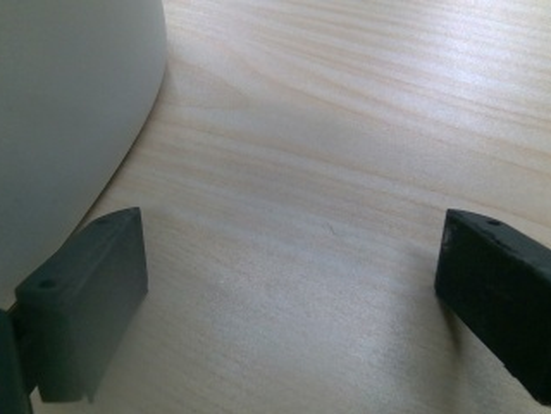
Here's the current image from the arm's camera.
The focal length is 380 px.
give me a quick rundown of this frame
The view looks down past two dark gripper fingers at a light wood-grain surface. A smooth, curved, pale grey or white object fills the upper left corner. Nothing is held between the fingers.
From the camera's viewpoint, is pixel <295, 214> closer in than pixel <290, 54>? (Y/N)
Y
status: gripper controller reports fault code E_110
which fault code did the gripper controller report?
The gripper controller reported fault code E_110.
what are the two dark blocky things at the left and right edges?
They look like the gripper's own two fingers.
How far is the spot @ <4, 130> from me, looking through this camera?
79 millimeters or so.
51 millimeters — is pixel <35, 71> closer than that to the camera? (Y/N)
N
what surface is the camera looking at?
It's a pale surface with a light wood grain.
